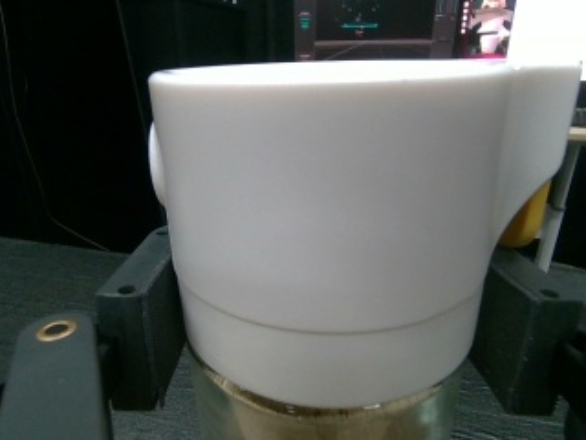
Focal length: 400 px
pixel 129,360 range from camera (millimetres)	68
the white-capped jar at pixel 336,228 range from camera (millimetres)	54
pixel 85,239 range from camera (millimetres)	1389
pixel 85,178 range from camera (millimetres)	1325
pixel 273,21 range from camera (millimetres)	2076
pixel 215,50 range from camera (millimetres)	1819
